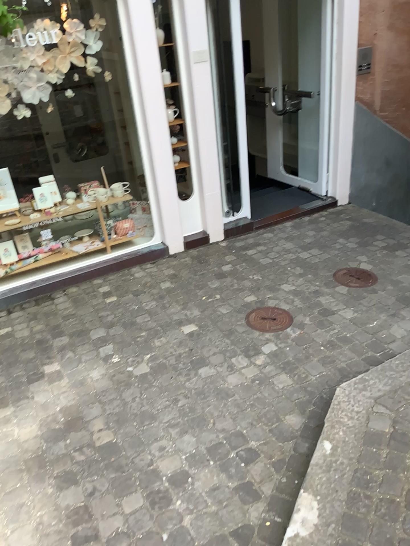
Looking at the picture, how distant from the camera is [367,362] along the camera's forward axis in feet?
7.99

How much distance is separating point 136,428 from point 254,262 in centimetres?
190

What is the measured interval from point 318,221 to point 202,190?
1244mm

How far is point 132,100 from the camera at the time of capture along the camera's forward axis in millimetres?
3293

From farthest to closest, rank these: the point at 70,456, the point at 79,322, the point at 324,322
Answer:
the point at 79,322 → the point at 324,322 → the point at 70,456

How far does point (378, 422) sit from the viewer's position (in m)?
1.91

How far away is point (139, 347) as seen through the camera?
2.75 m

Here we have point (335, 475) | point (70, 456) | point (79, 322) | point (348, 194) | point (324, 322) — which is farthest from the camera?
point (348, 194)

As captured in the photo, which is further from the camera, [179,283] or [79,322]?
[179,283]

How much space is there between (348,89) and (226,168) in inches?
52.7

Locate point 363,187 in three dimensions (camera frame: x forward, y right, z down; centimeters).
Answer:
(470, 165, -82)

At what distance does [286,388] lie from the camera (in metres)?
2.35

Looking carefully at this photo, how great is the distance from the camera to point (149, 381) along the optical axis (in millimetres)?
2445

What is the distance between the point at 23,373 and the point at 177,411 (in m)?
1.00

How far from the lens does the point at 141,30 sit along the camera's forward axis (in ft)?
10.0

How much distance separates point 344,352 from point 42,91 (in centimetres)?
258

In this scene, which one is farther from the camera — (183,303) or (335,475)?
(183,303)

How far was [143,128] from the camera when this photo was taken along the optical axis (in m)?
3.39

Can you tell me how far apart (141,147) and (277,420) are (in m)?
2.26

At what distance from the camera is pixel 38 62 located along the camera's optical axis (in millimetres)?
2990

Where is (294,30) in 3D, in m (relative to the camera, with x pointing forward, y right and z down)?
(4.37, 0.87, -2.28)

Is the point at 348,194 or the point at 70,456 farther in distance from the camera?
the point at 348,194

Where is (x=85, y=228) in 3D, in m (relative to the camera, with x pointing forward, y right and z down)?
(4.27, -1.12, -0.37)
